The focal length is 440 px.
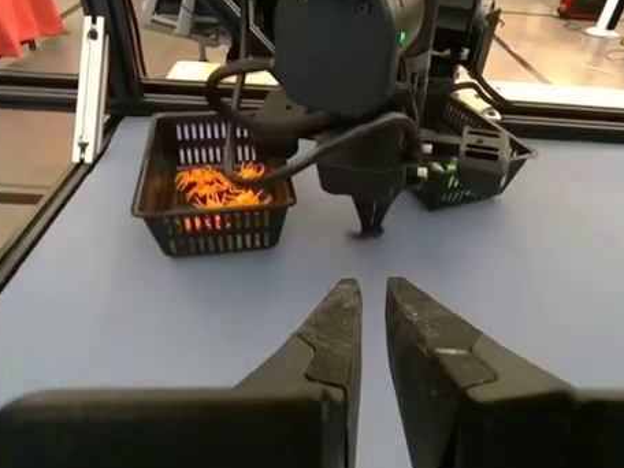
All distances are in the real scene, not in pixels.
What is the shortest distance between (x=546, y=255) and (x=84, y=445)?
1.303ft

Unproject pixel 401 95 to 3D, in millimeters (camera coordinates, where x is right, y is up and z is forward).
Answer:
(52, 80, 253)

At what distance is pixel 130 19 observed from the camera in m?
0.468

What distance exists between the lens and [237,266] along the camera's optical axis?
34.4cm

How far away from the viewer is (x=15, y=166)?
1.765 meters

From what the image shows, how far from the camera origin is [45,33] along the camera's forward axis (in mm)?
2444

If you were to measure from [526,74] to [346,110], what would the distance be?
341.8 cm

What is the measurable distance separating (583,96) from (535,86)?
0.215ft

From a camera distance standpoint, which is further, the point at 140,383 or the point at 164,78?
the point at 164,78

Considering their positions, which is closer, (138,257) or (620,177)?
(138,257)

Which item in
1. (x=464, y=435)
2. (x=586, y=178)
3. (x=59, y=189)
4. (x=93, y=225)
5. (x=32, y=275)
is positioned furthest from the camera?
(x=586, y=178)

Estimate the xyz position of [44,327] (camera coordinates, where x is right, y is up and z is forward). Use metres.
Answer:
(-0.171, -0.060, 0.291)

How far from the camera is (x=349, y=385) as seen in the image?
66mm

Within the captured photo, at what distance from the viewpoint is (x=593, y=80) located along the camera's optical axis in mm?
3077

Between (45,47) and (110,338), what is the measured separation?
2.828 metres

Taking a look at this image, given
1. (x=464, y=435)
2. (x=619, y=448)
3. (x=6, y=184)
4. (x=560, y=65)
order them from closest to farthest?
(x=619, y=448), (x=464, y=435), (x=6, y=184), (x=560, y=65)

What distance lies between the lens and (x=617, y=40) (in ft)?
12.360

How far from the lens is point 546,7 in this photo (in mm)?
4480

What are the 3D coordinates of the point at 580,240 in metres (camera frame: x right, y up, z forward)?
(0.240, -0.005, 0.386)

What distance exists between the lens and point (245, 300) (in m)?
0.318

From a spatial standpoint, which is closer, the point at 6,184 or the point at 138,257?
the point at 138,257

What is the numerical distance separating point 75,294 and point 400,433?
23.3cm

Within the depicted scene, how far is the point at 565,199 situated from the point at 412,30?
0.297m
